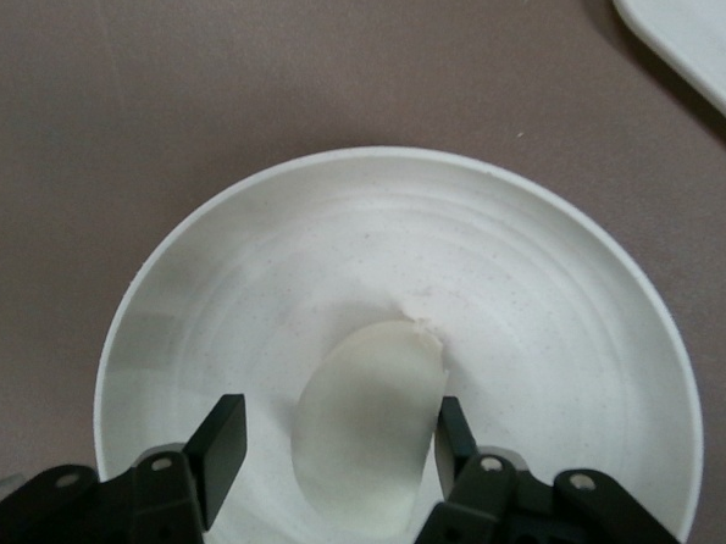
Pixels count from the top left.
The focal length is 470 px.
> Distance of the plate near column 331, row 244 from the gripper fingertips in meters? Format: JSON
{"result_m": 0.066}
